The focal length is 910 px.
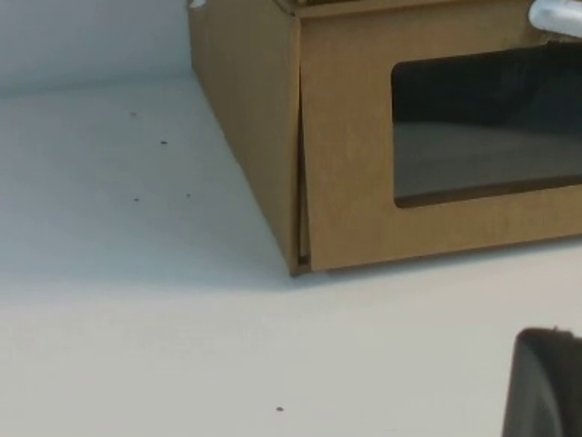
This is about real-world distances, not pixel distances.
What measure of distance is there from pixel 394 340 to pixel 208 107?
11.44 inches

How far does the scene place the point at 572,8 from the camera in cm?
38.8

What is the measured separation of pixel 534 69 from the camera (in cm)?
42.1

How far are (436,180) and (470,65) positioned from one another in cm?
5.8

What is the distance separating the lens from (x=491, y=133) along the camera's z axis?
17.01 inches

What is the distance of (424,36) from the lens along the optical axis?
38.9 centimetres

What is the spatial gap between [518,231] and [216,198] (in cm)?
16.3

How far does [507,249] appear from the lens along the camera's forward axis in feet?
1.460

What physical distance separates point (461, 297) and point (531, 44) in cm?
11.5

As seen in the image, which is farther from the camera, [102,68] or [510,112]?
[102,68]

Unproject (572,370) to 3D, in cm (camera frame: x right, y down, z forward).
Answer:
(3.1, 1.7, 10.4)

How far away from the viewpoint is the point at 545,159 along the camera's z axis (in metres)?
0.445

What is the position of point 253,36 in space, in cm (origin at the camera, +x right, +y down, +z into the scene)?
(-1.8, -8.9, 44.5)

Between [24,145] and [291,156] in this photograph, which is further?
[24,145]

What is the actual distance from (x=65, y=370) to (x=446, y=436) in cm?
15.4

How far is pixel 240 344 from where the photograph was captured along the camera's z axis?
384mm

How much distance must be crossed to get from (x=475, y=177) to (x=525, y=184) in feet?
0.086

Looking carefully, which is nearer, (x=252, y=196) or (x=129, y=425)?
(x=129, y=425)

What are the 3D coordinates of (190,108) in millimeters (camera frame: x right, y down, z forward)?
(-69, -76, 625)

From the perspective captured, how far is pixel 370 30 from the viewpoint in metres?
0.382

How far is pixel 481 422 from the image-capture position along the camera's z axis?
34.1 cm
